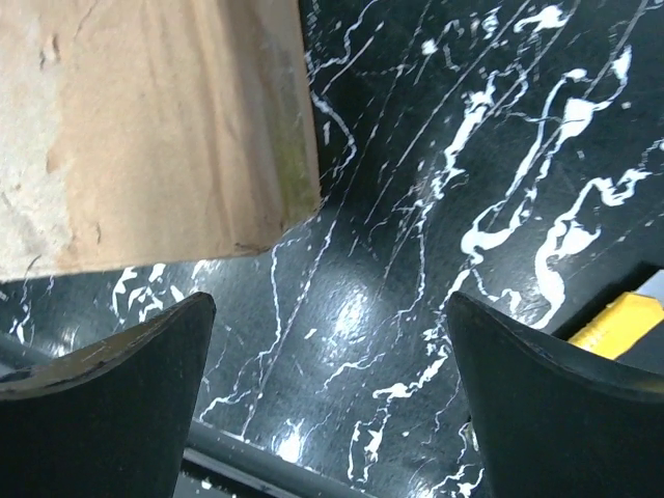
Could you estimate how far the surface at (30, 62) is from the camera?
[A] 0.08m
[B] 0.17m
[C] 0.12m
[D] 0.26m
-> C
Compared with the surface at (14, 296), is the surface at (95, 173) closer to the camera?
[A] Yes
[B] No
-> A
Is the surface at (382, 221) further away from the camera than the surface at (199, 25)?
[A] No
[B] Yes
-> B
